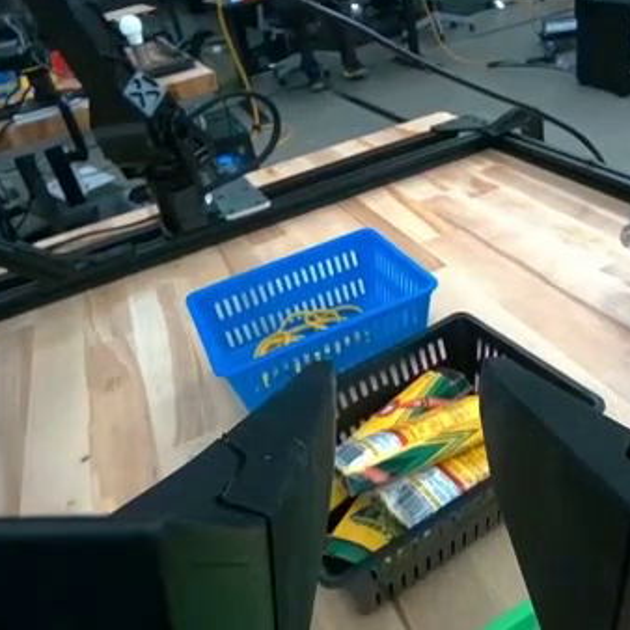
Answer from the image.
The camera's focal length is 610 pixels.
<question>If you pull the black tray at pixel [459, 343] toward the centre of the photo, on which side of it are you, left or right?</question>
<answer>left</answer>
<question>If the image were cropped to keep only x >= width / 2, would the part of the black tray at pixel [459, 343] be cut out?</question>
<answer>no</answer>
